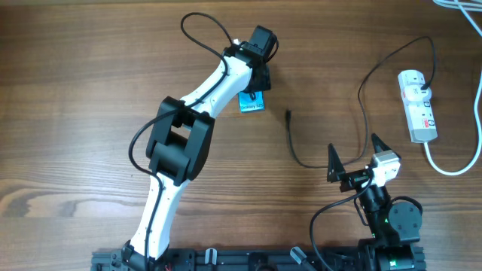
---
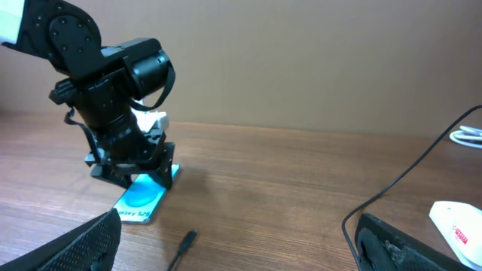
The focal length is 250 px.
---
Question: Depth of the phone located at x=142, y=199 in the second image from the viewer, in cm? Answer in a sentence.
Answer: It's roughly 37.8 centimetres from the lens.

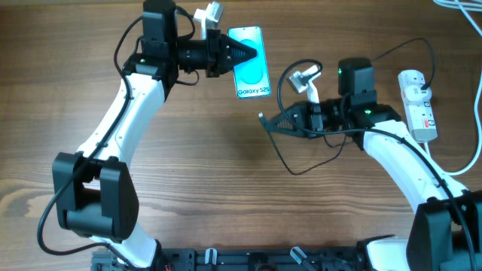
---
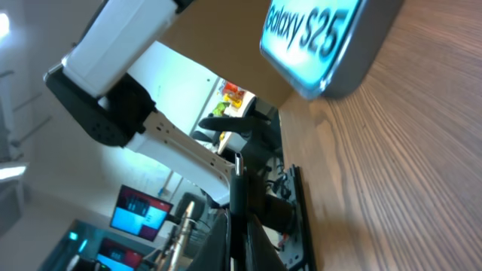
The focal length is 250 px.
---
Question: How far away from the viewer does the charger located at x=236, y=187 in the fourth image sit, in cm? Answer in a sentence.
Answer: Its depth is about 9.2 centimetres.

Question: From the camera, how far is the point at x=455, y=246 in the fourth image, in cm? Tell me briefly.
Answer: About 23.9 centimetres.

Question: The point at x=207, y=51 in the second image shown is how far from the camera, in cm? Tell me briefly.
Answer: Maybe 58.8 centimetres.

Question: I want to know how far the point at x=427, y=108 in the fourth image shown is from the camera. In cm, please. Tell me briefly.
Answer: 33.5 centimetres.

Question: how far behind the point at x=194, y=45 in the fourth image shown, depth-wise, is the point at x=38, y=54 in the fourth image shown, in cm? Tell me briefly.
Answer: Something like 157.2 centimetres.

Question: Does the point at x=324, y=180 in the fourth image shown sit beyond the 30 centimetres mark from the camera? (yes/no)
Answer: yes

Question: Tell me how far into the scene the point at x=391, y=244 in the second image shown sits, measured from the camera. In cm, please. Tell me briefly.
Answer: Maybe 7.4 centimetres.

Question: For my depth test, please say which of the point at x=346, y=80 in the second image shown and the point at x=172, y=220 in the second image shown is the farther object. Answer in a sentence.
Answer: That would be the point at x=346, y=80 in the second image shown.

